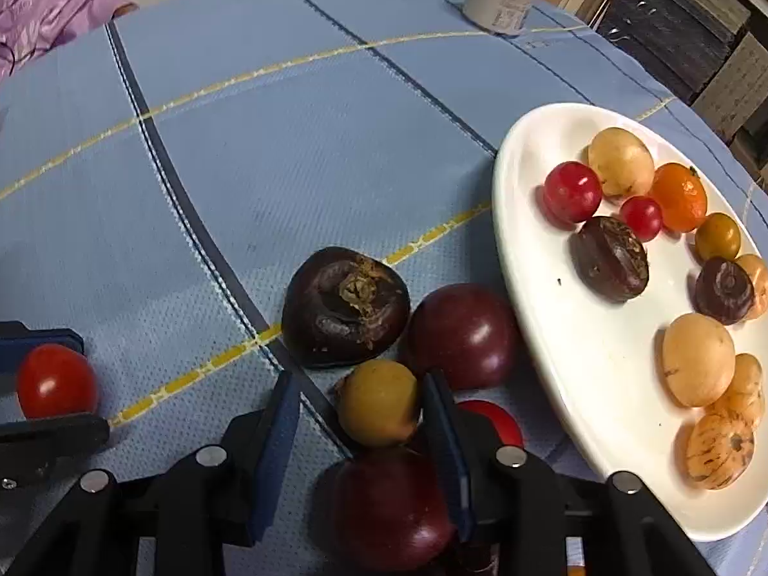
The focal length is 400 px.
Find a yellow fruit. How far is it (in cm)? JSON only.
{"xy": [379, 402], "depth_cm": 11.6}
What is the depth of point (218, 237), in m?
0.163
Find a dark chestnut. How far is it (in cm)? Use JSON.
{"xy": [343, 305], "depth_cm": 13.3}
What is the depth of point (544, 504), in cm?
6.1
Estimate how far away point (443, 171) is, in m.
0.201
